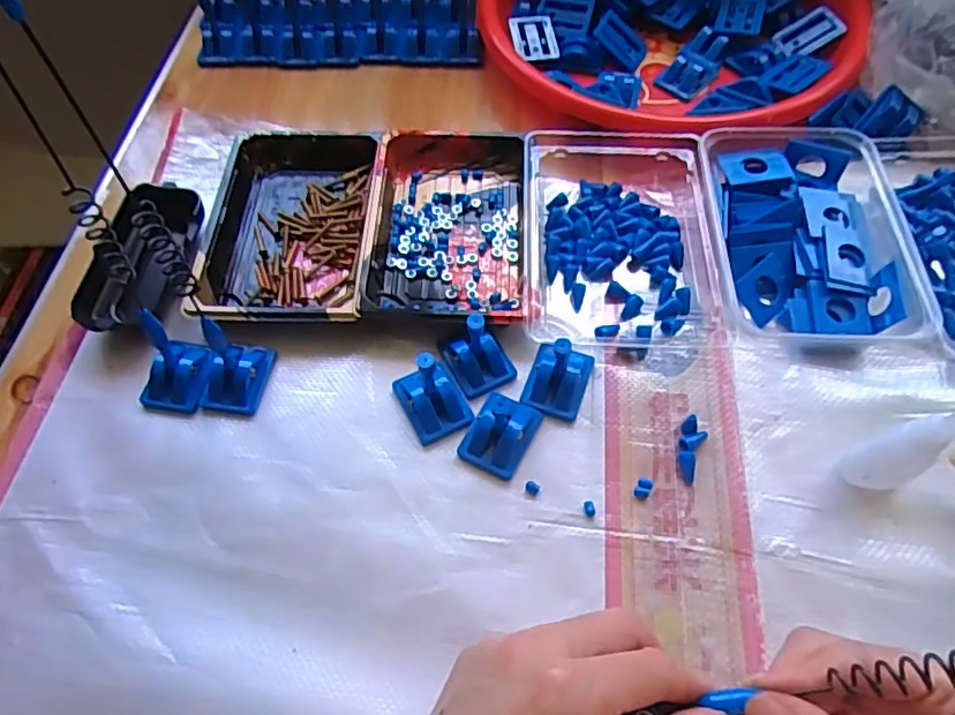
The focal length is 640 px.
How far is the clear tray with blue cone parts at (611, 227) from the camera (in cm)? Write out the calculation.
Edges: (623, 135), (623, 348)
True size ≈ 13.8 cm
Size in the image = 348 - 135 = 213 px
Distance from the camera = focal length * true size / size in the image = 640 * 13.8 / 213 = 41.5 cm
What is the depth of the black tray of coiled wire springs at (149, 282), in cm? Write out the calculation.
Edges: (177, 187), (102, 331)
True size ≈ 10.5 cm
Size in the image = sqrt((177 - 102)^2 + (331 - 187)^2) = 162 px
Distance from the camera = focal length * true size / size in the image = 640 * 10.5 / 162 = 41.5 cm
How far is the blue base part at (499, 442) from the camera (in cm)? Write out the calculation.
Edges: (518, 401), (482, 470)
True size ≈ 4.3 cm
Size in the image = sqrt((518 - 482)^2 + (470 - 401)^2) = 78 px
Distance from the camera = focal length * true size / size in the image = 640 * 4.3 / 78 = 35.3 cm
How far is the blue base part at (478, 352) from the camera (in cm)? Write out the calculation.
Edges: (467, 316), (509, 383)
True size ≈ 4.5 cm
Size in the image = sqrt((509 - 467)^2 + (383 - 316)^2) = 79 px
Distance from the camera = focal length * true size / size in the image = 640 * 4.5 / 79 = 36.5 cm
